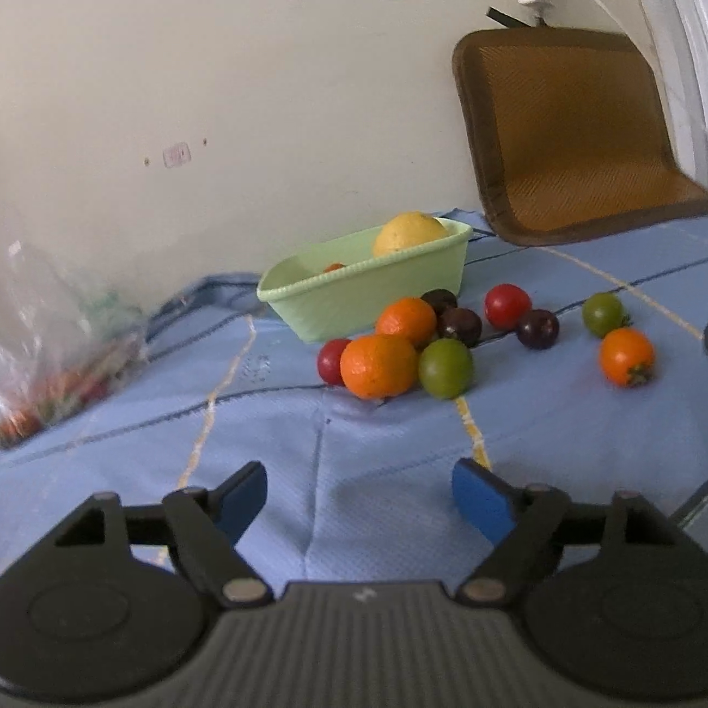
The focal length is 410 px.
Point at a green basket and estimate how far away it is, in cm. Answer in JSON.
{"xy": [337, 303], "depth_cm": 28.5}
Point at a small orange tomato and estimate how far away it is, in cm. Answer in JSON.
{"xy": [628, 355], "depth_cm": 15.8}
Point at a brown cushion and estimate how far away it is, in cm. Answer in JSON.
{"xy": [571, 146], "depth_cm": 42.2}
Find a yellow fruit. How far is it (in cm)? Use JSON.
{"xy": [410, 230], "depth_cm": 30.4}
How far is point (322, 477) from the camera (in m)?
0.182
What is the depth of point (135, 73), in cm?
32.7
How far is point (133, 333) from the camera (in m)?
0.421
